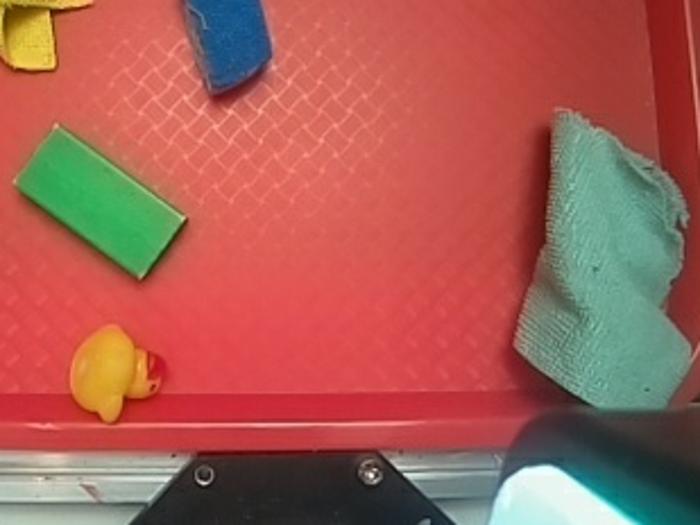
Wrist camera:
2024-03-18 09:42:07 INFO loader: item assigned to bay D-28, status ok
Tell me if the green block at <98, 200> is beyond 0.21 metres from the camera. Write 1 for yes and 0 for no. 1
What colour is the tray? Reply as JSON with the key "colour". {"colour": "red"}
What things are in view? Rubber duck, green block, two cloths, blue object, red tray
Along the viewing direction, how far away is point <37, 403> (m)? around 0.277 metres
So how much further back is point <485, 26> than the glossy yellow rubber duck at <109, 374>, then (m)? around 0.052 metres
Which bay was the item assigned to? Bay D-28
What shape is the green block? The green block is rectangular.
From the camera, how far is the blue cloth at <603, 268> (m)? around 0.299 metres
